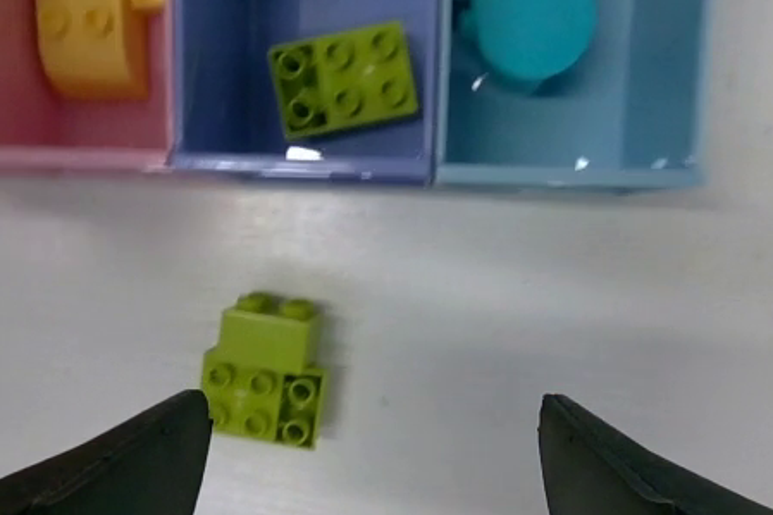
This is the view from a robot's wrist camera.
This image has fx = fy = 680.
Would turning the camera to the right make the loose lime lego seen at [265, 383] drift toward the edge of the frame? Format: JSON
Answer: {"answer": "yes"}
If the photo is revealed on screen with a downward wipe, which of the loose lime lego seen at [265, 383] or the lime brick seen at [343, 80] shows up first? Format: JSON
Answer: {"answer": "the lime brick"}
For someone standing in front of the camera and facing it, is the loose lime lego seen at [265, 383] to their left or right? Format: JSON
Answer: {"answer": "right"}
